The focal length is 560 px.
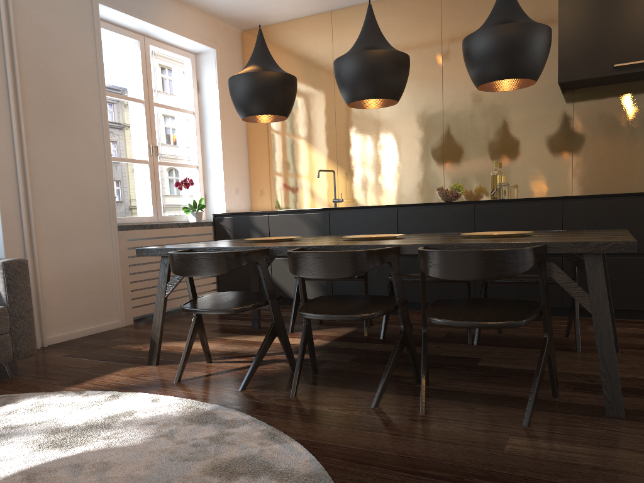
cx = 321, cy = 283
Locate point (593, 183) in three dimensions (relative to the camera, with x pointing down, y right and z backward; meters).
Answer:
(-0.81, 2.22, -4.54)

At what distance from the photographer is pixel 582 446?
1891 mm

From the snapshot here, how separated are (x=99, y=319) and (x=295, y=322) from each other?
4.96ft

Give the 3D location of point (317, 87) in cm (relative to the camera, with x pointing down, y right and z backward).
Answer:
(-195, -4, -554)

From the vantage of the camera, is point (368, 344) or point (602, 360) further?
point (368, 344)

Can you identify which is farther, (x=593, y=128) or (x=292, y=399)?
(x=593, y=128)

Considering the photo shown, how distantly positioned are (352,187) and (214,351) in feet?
8.65

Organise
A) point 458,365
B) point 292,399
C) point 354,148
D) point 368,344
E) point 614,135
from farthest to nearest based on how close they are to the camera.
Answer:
point 354,148 → point 614,135 → point 368,344 → point 458,365 → point 292,399

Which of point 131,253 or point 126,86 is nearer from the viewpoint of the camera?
point 131,253

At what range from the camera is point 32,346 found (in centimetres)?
316

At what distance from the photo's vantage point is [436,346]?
3.40 m

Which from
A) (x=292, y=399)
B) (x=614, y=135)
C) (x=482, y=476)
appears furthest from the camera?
(x=614, y=135)

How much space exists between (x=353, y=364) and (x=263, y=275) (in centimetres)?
74

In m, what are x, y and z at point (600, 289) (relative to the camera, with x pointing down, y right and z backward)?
(0.02, 1.09, -2.17)

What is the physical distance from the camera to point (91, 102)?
4.18 m

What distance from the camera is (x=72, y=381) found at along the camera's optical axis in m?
2.95

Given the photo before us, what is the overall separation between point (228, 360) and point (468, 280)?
167cm

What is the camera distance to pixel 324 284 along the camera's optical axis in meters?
4.99

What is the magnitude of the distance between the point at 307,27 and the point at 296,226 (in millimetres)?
2075

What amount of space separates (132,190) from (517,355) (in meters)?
58.0

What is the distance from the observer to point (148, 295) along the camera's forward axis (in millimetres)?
4722

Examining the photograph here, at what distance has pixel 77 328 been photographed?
13.5ft

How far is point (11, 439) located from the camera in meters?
2.13
